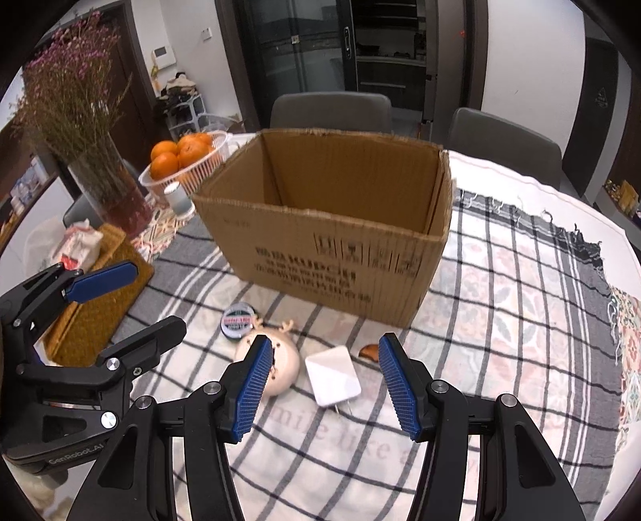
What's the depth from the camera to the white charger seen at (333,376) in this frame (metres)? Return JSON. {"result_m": 0.224}
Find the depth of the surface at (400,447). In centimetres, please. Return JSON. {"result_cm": 19.2}
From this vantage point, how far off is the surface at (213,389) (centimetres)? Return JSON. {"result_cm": 7.4}
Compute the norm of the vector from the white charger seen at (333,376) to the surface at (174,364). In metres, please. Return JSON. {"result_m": 0.208}
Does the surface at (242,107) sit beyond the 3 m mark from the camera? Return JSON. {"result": false}
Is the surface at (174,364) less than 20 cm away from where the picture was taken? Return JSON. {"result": false}
